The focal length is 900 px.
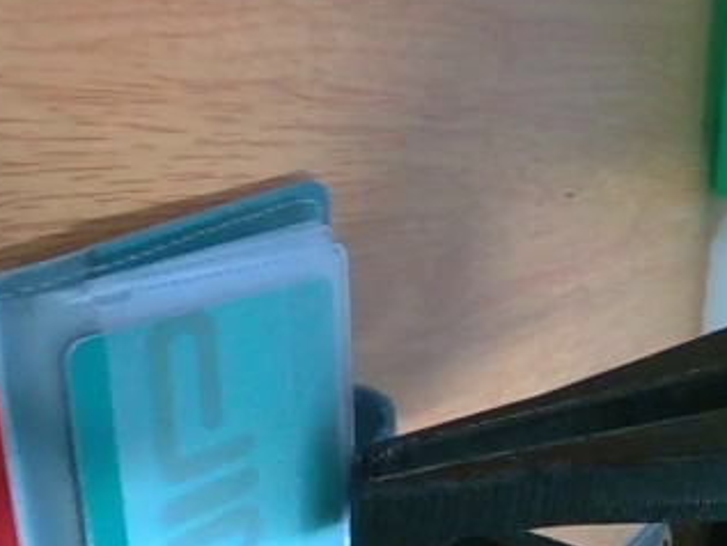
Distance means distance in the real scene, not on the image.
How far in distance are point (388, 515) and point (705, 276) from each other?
34.1 centimetres

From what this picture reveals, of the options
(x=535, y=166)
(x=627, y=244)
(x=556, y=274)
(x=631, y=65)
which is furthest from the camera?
(x=627, y=244)

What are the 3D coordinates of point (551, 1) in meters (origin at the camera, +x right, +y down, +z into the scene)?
(0.046, -0.068, 0.247)

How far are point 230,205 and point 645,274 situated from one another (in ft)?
0.825

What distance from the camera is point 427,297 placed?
21.1 centimetres

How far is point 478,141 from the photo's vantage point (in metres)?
0.222

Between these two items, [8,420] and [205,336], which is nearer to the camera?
[8,420]

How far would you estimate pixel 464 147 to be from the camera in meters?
0.216

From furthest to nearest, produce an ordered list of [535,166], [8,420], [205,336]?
[535,166], [205,336], [8,420]

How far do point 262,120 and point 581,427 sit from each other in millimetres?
73

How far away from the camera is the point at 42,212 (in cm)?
11.4

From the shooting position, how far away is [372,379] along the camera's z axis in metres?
0.194

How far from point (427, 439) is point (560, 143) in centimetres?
13.5

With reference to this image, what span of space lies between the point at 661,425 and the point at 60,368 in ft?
0.285

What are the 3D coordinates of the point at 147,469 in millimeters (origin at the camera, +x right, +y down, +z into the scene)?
(-29, 27, 118)

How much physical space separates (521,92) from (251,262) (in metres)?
0.129

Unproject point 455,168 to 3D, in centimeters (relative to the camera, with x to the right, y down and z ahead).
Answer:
(2.0, -2.3, 21.4)

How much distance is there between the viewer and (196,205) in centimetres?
14.0

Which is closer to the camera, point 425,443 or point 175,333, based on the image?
point 175,333

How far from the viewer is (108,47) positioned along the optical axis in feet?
0.398

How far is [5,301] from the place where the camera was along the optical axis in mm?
103

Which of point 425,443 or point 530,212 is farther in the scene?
point 530,212

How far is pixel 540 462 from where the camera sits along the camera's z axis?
138 millimetres
